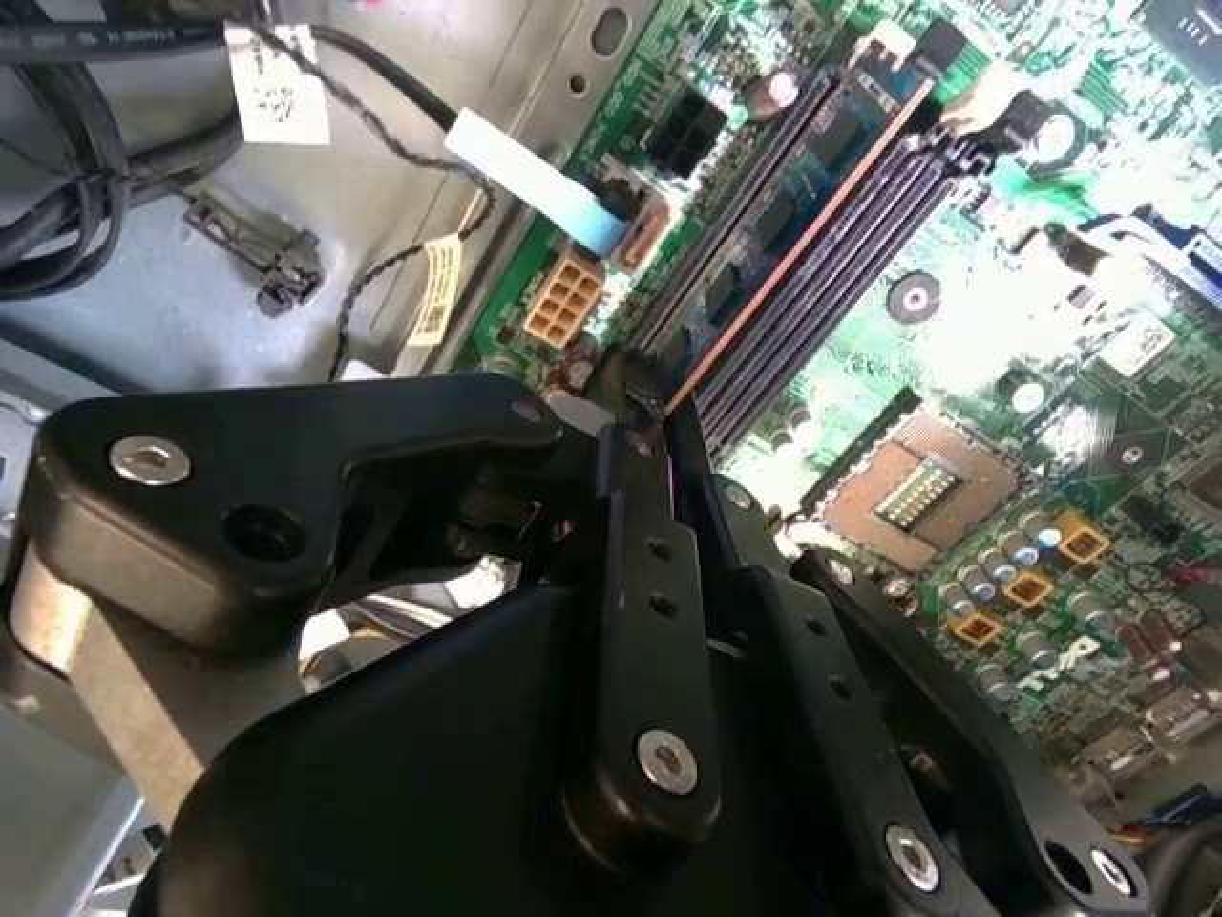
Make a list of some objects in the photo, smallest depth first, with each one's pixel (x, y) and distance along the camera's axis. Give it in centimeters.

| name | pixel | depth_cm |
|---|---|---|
| black cable bundle | [63, 241] | 16.4 |
| green computer motherboard | [1016, 423] | 18.6 |

